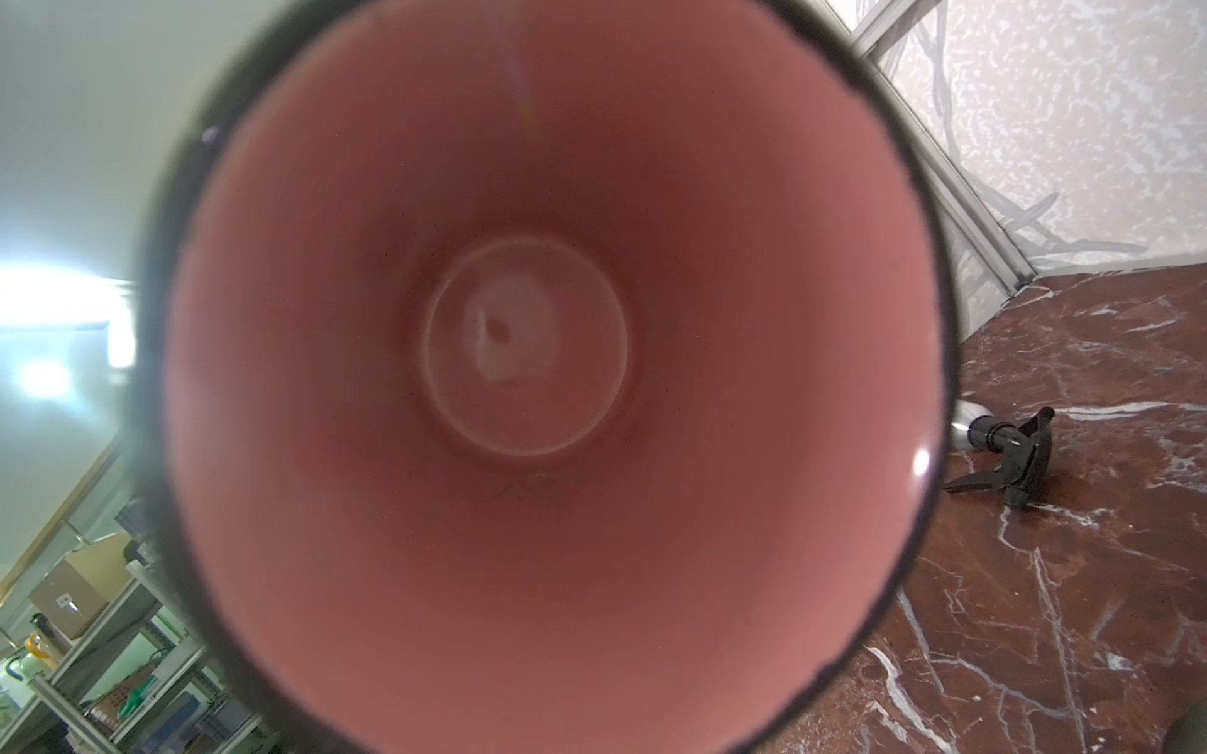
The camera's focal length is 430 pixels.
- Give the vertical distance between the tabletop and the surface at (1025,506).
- Approximately 0.0 cm
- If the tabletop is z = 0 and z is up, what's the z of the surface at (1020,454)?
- Approximately 2.9 cm
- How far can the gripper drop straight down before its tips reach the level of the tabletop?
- Approximately 31.8 cm
